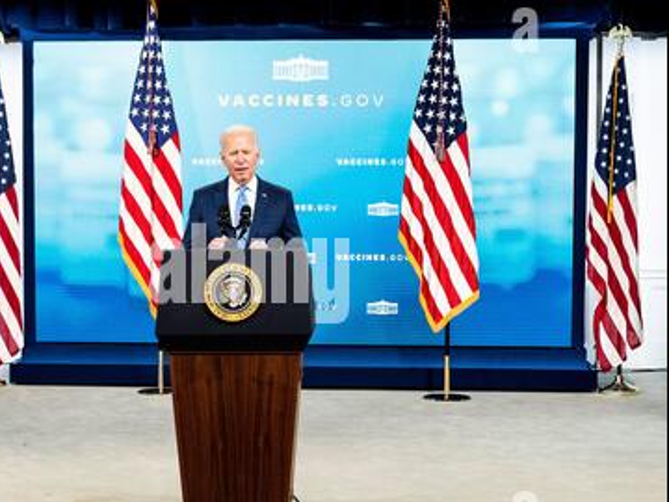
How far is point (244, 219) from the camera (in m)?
5.234
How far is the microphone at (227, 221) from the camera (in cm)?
525.8
